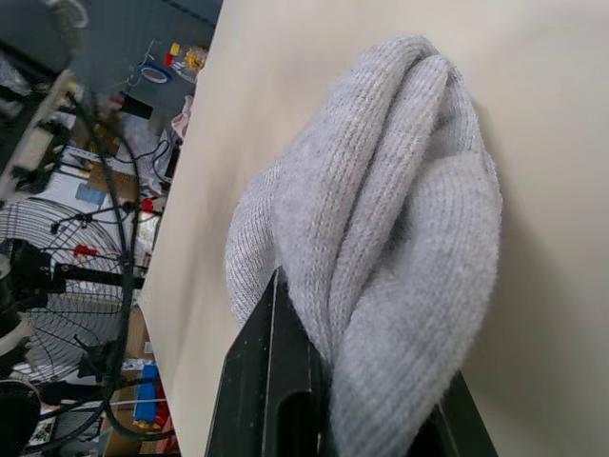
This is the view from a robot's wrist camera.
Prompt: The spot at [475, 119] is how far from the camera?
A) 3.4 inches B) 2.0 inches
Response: A

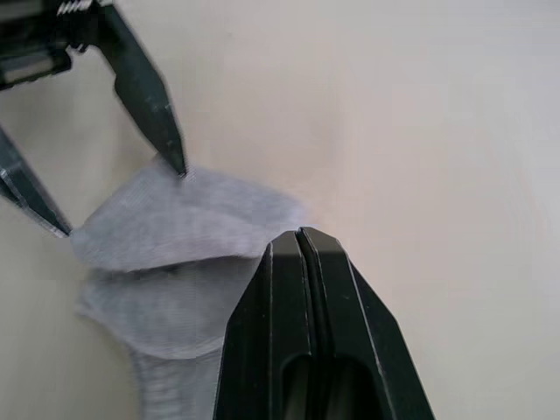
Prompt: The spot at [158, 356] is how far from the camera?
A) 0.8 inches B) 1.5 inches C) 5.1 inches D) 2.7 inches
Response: C

